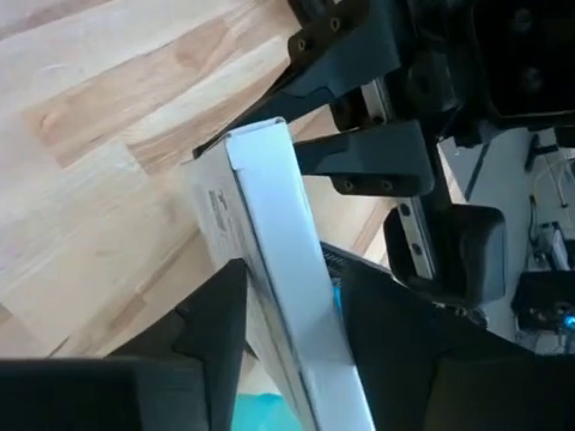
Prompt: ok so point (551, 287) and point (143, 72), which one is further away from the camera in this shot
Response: point (551, 287)

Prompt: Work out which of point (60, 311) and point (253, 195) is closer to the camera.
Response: point (253, 195)

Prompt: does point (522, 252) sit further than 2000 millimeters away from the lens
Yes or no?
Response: yes

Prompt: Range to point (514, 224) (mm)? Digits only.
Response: 3293

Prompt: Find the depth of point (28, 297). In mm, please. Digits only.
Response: 228

